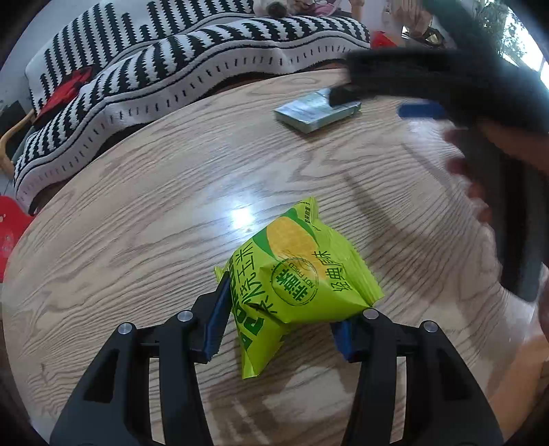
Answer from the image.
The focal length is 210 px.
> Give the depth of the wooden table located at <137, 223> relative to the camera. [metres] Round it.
Maybe 0.18m.
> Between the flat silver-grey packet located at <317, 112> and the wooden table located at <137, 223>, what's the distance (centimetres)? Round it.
About 23cm apart.
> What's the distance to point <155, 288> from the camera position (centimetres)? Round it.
That's 15cm.
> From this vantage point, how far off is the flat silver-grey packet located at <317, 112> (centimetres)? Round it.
The depth is 22cm.
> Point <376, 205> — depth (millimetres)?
About 175mm from the camera.
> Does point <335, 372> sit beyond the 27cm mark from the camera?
No
